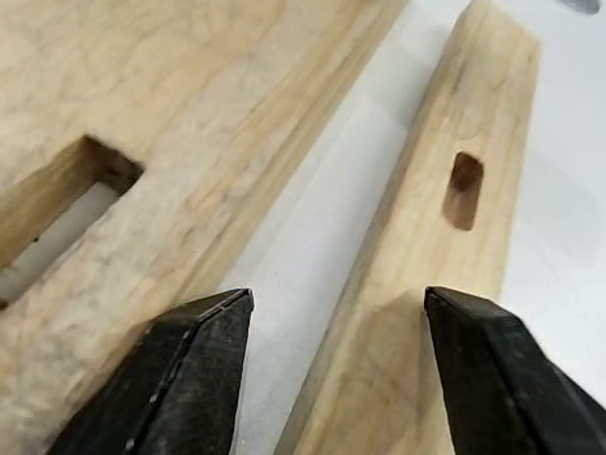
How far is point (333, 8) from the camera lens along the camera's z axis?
148 mm

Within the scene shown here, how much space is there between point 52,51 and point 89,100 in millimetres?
16

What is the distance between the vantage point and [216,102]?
0.373ft

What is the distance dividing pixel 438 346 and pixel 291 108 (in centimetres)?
8.0

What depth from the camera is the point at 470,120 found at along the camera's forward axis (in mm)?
142

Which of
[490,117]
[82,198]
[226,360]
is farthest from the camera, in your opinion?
[490,117]

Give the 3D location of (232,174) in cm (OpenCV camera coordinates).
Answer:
(-1.8, -1.3, 10.4)

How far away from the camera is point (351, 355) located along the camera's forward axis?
8.9cm

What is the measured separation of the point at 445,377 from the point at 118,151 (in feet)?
0.30

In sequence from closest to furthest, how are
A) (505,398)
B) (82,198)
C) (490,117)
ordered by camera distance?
1. (505,398)
2. (82,198)
3. (490,117)

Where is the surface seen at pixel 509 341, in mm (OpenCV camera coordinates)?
(34, 19, 61)

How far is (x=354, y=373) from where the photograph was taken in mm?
87

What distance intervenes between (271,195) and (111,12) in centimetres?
6.3

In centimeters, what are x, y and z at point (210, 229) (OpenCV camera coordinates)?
(-2.1, 0.1, 9.5)

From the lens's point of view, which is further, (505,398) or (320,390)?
(320,390)

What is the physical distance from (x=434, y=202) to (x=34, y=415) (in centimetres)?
10.8

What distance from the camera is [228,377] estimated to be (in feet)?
0.27

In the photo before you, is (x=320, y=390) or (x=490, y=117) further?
(x=490, y=117)

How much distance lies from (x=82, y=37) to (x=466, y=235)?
0.380 ft

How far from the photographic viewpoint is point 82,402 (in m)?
0.07

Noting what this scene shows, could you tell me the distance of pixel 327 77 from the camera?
0.13m

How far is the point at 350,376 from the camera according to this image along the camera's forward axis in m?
0.09

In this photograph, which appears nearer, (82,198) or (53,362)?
(53,362)
